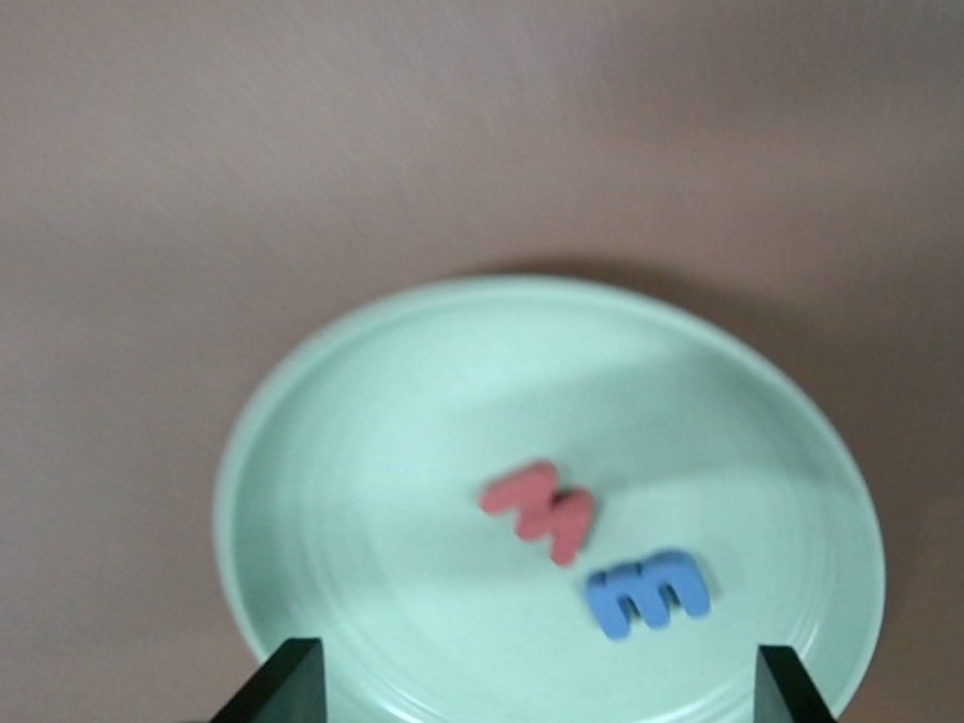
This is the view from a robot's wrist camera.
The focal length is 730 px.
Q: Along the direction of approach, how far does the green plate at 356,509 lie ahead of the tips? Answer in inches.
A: I'd say 3.0 in.
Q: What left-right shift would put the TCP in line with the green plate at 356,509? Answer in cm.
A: 6.5 cm to the left, roughly.
